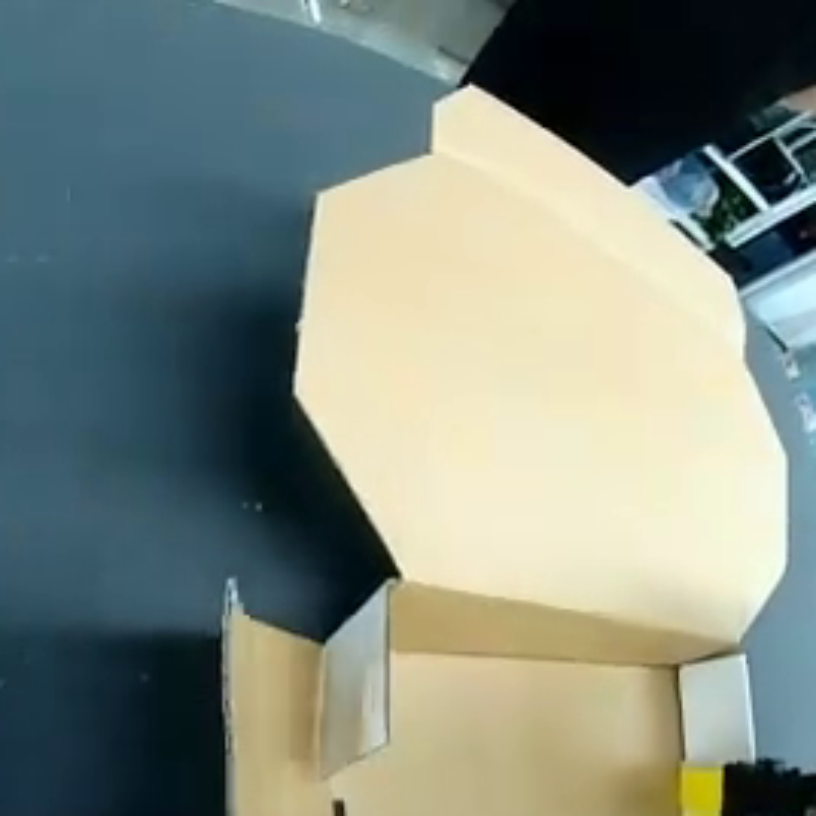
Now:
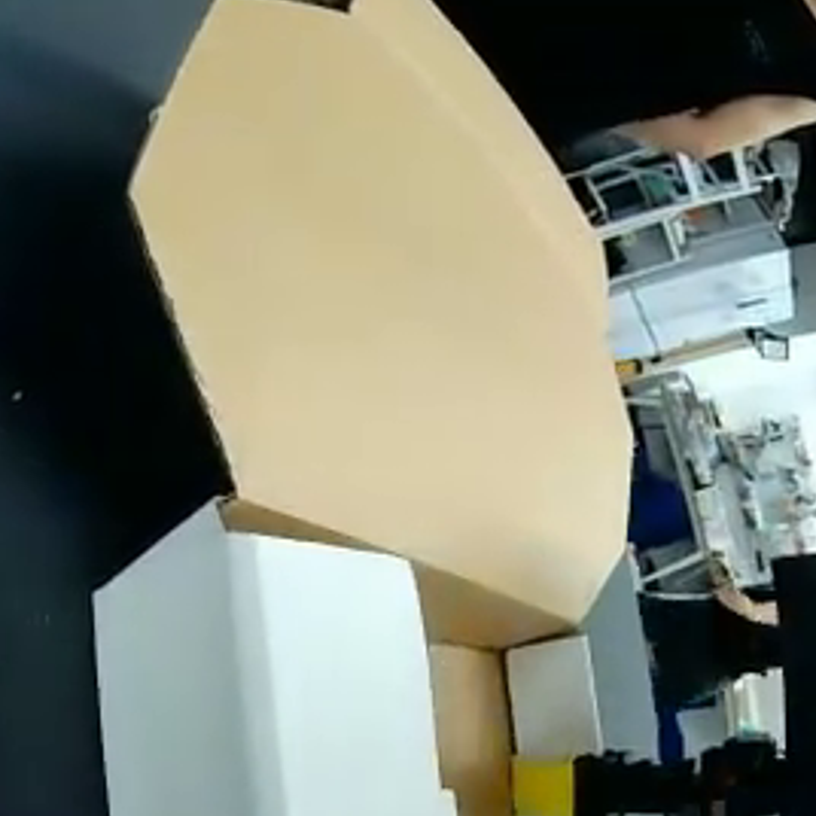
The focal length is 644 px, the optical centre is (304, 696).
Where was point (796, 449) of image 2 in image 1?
out of view
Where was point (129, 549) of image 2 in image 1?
[347, 610]
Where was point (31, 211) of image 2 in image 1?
[250, 344]
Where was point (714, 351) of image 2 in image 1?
out of view
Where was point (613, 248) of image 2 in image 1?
out of view
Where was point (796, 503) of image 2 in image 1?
out of view
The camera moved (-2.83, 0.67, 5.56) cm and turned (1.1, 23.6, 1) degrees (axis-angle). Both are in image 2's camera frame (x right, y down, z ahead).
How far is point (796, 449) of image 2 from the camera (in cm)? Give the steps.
In image 1: out of view, so can't triangulate
Depth by eye ~ 341.3 cm
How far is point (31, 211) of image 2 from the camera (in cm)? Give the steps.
In image 1: (250, 344)
Lens distortion: too large to triangulate
Depth by eye ~ 11.5 cm
